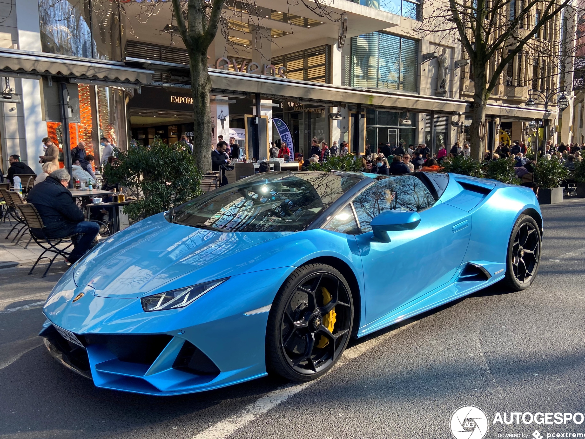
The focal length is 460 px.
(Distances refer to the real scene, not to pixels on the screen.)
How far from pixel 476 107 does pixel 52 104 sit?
1143 cm

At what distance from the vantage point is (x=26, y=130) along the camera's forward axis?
41.4ft

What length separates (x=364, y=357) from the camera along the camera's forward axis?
323 centimetres

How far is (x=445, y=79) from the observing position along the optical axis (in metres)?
27.7

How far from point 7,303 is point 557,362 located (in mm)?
4903

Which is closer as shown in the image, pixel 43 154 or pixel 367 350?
pixel 367 350

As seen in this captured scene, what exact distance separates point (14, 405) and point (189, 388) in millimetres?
1113

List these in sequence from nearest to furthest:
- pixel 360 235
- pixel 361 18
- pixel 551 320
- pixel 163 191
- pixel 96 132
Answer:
pixel 360 235
pixel 551 320
pixel 163 191
pixel 96 132
pixel 361 18

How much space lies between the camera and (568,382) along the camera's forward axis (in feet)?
9.44

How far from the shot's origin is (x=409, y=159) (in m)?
12.1

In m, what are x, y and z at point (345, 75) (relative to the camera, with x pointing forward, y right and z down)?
(23.35, 2.69, -7.40)

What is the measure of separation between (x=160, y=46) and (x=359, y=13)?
9613 millimetres

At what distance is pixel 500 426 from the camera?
244 centimetres

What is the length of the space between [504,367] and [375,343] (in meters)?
0.89

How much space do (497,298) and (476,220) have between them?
964mm

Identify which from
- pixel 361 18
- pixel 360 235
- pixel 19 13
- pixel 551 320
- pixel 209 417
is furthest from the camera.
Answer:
pixel 361 18

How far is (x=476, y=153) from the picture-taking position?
527 inches

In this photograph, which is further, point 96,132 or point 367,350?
point 96,132

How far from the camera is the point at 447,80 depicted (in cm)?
2819

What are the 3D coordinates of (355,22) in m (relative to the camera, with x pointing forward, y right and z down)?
(20.65, 2.86, -8.96)

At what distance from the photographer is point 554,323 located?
3.85 m

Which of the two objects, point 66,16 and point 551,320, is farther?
point 66,16

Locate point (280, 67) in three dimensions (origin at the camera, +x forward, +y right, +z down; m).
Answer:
(21.56, -0.58, -7.21)
